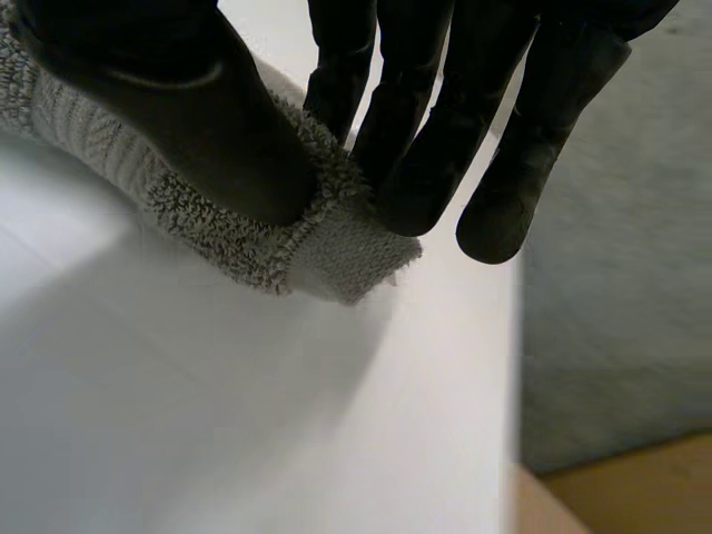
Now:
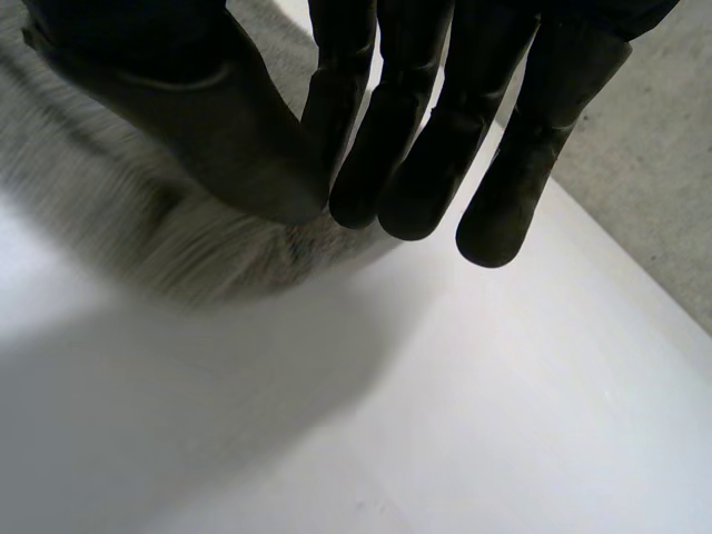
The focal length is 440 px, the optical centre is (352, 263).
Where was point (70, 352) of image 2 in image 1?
out of view
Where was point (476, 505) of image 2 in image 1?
out of view
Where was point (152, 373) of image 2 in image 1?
out of view
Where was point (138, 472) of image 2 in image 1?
out of view
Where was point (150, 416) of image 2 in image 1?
out of view
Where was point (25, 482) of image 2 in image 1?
out of view
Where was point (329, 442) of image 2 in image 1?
out of view
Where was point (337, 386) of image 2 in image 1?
out of view
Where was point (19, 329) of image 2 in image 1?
out of view
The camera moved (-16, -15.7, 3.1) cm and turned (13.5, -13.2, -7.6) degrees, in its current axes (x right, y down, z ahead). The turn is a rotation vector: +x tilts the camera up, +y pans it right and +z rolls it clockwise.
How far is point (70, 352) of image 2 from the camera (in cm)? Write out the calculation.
In image 1: out of view, so can't triangulate
Depth ≈ 11.4 cm
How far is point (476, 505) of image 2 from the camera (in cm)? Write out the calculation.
In image 1: out of view, so can't triangulate
Depth ≈ 15.8 cm
